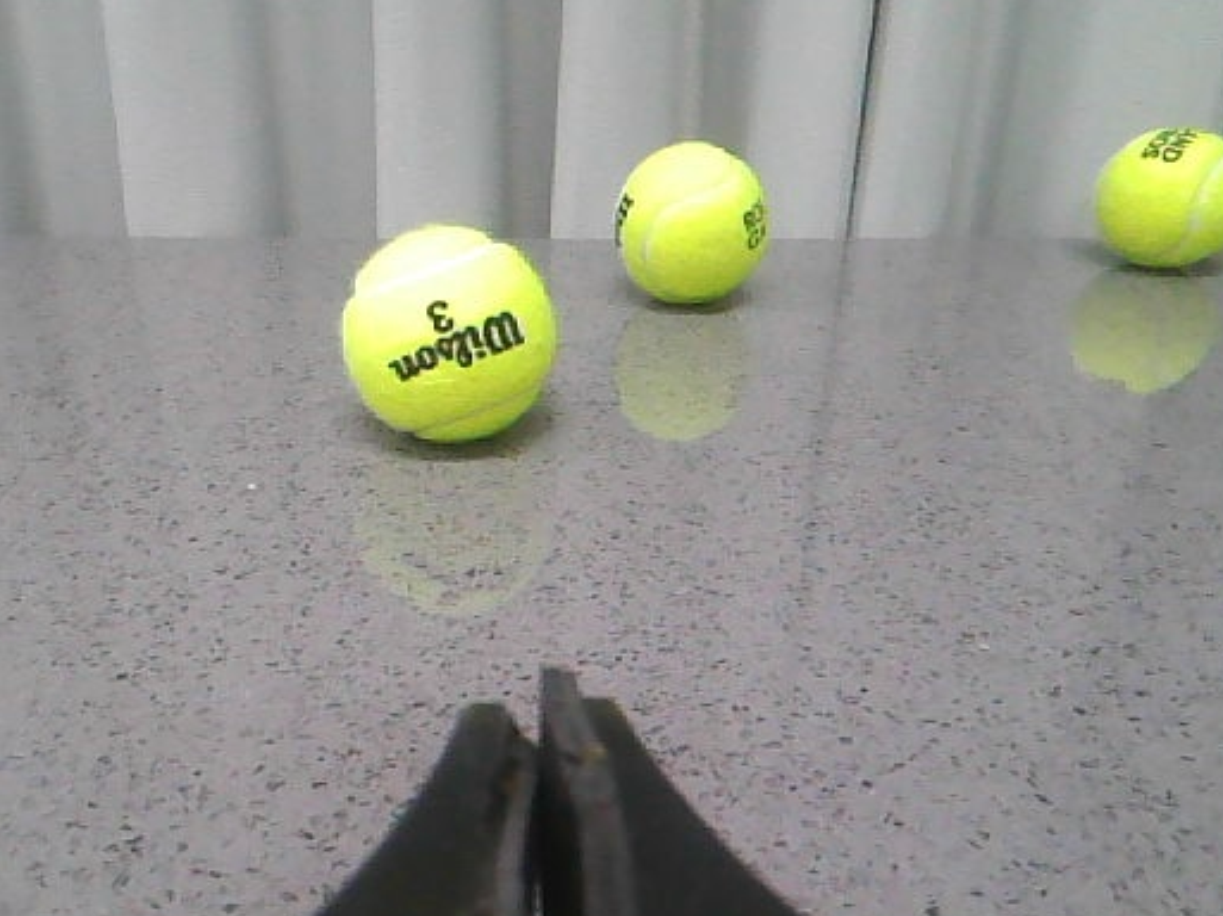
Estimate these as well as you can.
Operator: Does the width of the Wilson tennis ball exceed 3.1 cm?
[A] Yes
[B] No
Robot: [A]
